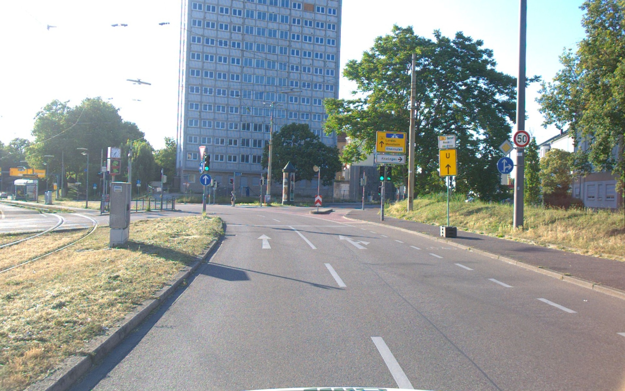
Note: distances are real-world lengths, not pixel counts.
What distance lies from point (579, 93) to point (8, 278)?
24.7 m

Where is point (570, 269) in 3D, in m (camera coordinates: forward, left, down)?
(10.62, -5.11, 1.48)

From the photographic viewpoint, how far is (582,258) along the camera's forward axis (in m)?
12.5

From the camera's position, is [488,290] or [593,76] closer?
[488,290]

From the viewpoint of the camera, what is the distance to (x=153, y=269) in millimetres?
9591

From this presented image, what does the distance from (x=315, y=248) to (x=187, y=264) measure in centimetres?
490

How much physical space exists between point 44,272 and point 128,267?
141cm

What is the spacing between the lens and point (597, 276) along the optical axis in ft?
31.8

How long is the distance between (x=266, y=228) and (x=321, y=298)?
1515 cm

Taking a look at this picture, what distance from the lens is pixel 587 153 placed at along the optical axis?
2541 centimetres

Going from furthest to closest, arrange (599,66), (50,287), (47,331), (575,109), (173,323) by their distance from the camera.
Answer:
1. (575,109)
2. (599,66)
3. (50,287)
4. (173,323)
5. (47,331)

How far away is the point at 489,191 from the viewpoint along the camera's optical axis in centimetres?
4894

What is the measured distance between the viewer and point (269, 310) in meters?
6.93

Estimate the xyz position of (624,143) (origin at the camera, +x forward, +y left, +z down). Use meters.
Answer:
(25.72, -15.03, -2.27)

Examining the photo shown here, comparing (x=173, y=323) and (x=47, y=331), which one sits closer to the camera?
(x=47, y=331)

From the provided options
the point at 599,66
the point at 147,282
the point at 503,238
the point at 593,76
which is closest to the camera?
the point at 147,282

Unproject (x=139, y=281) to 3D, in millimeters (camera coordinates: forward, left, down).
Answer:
(8227, 2794, 1323)

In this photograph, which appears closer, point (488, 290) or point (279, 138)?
point (488, 290)

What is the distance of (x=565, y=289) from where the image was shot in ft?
29.2

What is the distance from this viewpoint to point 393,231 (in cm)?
2160

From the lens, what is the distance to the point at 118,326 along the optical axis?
18.0ft

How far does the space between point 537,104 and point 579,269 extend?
1820 cm

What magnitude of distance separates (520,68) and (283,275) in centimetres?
1334
